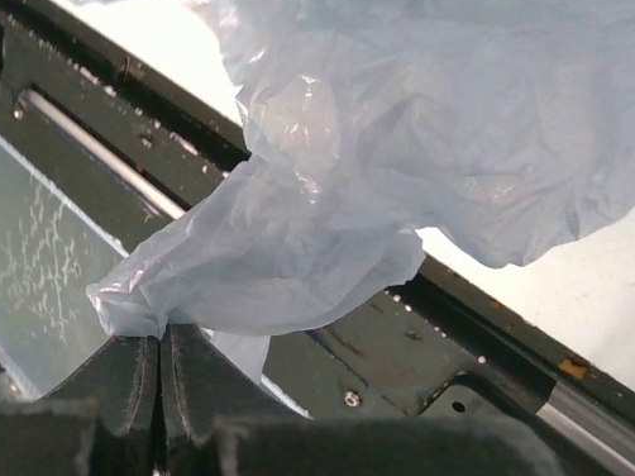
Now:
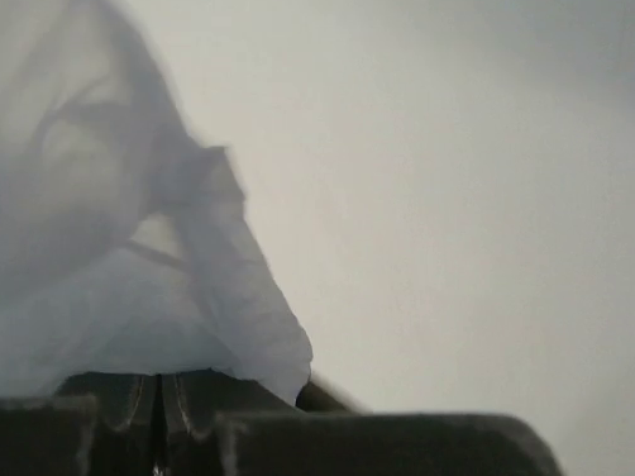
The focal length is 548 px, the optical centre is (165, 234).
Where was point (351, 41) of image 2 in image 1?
out of view
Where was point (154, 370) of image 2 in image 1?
on the gripper
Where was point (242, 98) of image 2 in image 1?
out of view
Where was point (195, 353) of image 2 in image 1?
on the gripper
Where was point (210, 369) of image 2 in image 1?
on the gripper
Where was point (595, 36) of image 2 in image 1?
out of view
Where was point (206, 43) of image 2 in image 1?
out of view
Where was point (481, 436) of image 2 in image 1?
on the gripper
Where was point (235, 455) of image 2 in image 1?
on the gripper
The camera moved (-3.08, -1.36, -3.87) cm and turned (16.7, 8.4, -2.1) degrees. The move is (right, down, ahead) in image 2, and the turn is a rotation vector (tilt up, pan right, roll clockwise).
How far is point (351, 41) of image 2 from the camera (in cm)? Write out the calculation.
Same point in image 1: out of view, so can't triangulate
Depth ≈ 28.2 cm
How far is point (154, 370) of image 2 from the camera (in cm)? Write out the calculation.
Same point in image 1: it moves with the camera, so can't triangulate
Depth ≈ 8.8 cm
